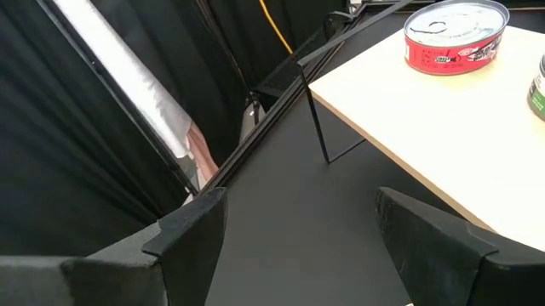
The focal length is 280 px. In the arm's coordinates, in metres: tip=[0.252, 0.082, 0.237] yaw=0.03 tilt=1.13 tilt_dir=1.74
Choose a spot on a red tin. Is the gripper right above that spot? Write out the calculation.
Red tin: at (456, 38)
Where the gripper would land: (334, 287)
Gap right in the picture ≈ 0.145 m
Gap up in the picture ≈ 0.192 m
Picture right, in the arm's axes = (cos(yaw), sin(yaw)) = (cos(0.03), sin(0.03)) = (1.000, 0.030)
Picture up, in the arm's axes = (-sin(yaw), cos(yaw)) = (-0.030, 1.000)
Move = gap right × picture right + gap up × picture up = 0.145 × (1.000, 0.030) + 0.192 × (-0.030, 1.000) = (0.139, 0.196) m
Goal = tip + move = (0.252, 0.082) + (0.139, 0.196) = (0.391, 0.278) m
Distance to move = √(0.139² + 0.196²) = 0.240 m
Lined up (within 0.02 m)? 0.240 ≥ 0.02, so no
